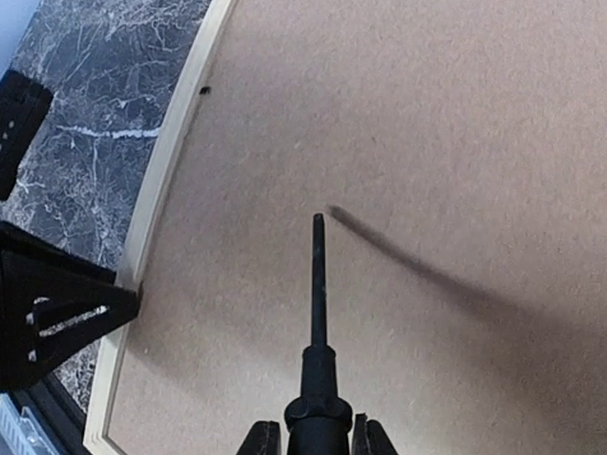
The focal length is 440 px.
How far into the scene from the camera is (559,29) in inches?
5.58

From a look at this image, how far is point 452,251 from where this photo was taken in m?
0.151

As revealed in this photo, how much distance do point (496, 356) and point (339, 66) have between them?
138mm

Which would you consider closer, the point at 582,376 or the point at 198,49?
the point at 582,376

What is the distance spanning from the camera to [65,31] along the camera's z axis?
0.401 m

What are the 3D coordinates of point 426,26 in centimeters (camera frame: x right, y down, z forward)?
(5.3, -8.7, 17.1)

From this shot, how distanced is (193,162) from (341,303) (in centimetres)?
11.3

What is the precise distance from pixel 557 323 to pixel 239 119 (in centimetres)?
17.0

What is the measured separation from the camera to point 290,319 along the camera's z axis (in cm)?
17.9

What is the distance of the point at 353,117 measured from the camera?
18.1 centimetres

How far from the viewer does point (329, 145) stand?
184mm

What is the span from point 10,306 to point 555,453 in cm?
22.2

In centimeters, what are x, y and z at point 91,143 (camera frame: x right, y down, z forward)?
(-17.0, -6.6, 31.7)

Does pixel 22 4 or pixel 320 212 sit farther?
pixel 22 4

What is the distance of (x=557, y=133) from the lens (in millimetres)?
138

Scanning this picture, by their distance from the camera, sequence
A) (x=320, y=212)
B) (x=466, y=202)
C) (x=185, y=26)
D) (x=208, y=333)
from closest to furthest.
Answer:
(x=466, y=202) → (x=320, y=212) → (x=208, y=333) → (x=185, y=26)

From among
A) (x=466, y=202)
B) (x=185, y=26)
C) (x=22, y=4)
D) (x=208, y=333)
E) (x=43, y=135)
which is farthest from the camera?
(x=22, y=4)

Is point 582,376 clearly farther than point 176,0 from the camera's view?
No

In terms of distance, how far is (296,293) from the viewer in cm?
17.9

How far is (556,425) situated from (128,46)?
372 millimetres

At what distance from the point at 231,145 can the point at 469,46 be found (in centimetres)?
12.2

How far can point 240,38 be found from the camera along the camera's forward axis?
8.89 inches

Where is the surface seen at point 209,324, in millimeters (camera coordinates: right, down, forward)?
(-44, 46, 201)
